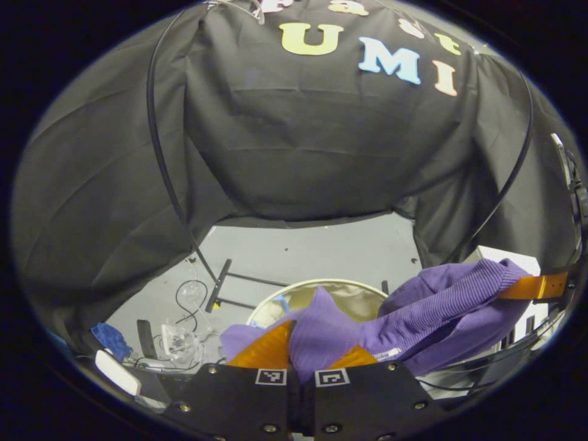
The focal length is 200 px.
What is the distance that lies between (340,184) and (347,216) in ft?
0.900

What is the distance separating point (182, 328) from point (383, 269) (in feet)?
3.570

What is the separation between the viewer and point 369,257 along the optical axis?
1.026 meters

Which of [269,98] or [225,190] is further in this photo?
[225,190]

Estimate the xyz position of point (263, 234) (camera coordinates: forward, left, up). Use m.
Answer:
(1.215, 0.195, -0.103)

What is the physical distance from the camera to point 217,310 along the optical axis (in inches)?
32.94

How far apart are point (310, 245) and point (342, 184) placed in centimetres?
44.0

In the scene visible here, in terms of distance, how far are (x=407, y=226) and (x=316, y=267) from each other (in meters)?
0.692

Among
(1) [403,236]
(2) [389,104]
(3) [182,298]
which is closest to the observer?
(2) [389,104]

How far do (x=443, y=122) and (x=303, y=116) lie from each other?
76.5cm

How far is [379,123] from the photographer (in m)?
0.785

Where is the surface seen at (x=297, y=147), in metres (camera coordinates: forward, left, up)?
(0.918, -0.016, 0.413)

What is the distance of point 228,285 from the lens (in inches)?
37.65

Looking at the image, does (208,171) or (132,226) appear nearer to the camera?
(132,226)

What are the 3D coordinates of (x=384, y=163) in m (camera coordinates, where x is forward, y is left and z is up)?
(0.934, -0.485, 0.353)

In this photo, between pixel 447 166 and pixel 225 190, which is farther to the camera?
pixel 225 190

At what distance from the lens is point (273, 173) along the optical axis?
102.4 cm

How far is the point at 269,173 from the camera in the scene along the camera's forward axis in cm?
102.4

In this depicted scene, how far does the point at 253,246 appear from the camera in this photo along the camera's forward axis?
1152 millimetres

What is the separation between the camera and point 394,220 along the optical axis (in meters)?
1.199

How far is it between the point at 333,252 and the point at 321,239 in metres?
0.117

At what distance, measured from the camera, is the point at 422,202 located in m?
1.045

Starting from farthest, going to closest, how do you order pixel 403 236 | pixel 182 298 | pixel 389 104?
pixel 403 236
pixel 182 298
pixel 389 104
